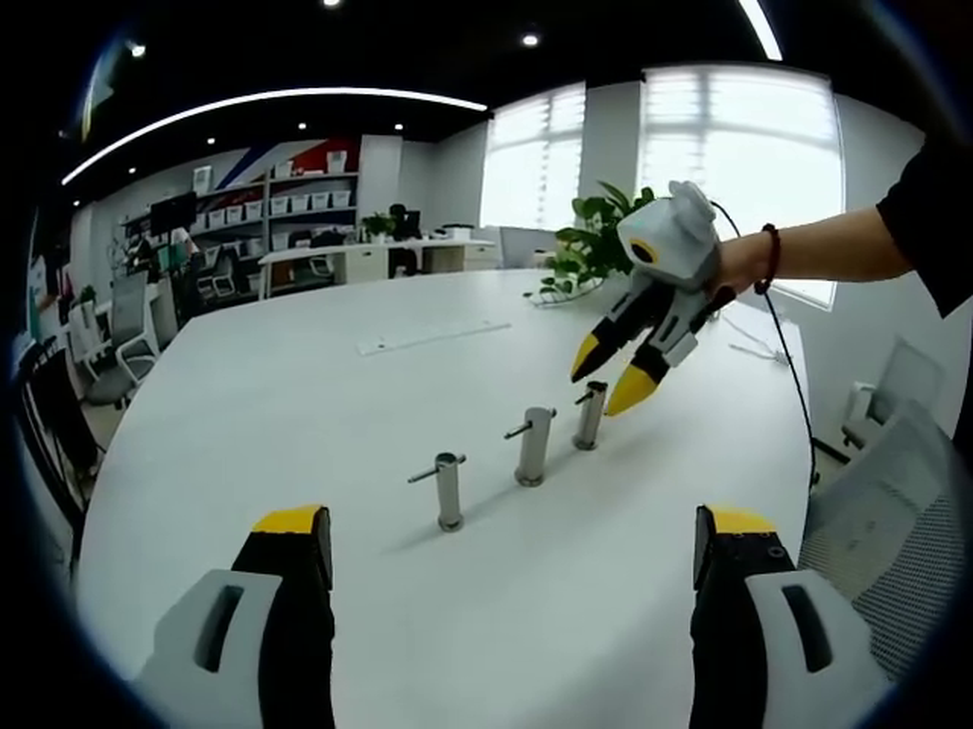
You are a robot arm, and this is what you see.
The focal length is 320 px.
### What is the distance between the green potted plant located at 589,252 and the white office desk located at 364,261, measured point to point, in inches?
97.5

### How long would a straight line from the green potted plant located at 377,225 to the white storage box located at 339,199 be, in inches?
85.0

